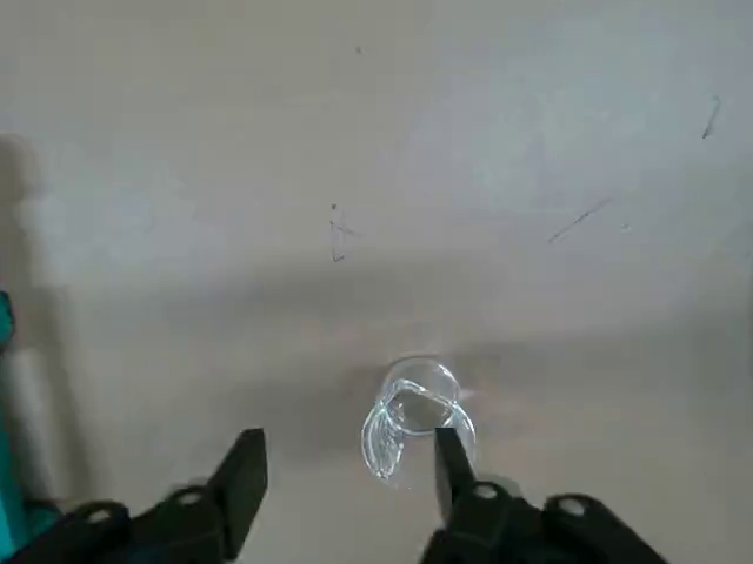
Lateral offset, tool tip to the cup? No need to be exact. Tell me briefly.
Looks like 1 inch to the right.
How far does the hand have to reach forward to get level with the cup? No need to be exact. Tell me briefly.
Still 4 inches.
